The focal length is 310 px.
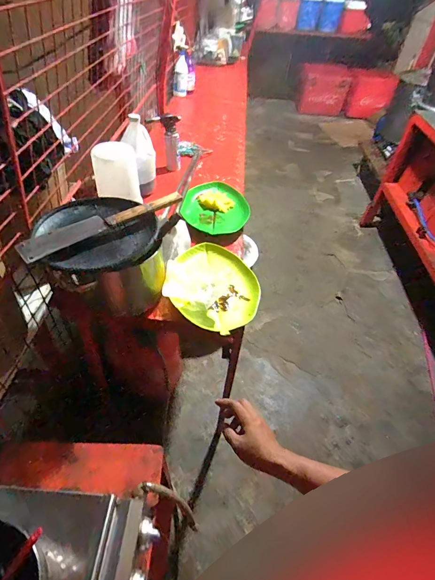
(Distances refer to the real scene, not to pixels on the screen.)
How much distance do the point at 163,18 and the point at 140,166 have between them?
1.162 m

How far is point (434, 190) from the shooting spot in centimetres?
210.4

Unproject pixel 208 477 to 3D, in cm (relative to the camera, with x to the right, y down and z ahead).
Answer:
(-3.7, 80.6, 134.2)

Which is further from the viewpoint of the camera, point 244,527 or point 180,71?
point 180,71

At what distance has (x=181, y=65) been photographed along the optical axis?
7.085 feet

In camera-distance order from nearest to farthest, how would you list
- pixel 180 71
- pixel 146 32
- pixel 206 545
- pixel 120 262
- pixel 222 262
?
1. pixel 120 262
2. pixel 222 262
3. pixel 206 545
4. pixel 146 32
5. pixel 180 71

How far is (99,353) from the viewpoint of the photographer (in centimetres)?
117.2

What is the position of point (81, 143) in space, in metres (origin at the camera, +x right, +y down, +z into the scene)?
(-0.443, -0.480, 1.023)

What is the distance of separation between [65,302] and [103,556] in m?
0.764

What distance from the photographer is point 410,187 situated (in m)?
2.339

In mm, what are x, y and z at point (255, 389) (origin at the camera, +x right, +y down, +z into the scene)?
(201, 528, 1662)

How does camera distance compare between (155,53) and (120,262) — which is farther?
(155,53)

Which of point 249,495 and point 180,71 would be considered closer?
point 249,495

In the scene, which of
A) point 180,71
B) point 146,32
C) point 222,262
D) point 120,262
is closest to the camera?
point 120,262

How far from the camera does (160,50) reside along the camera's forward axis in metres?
1.826

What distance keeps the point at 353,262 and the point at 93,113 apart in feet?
6.875

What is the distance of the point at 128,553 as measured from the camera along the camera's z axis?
1.816 ft

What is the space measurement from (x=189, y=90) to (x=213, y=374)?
209.0 cm

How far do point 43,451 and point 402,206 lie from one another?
2.677 m

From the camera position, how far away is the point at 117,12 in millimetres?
1052

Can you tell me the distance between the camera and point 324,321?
2127 millimetres

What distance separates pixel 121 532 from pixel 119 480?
208 millimetres

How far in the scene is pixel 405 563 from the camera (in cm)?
60.6
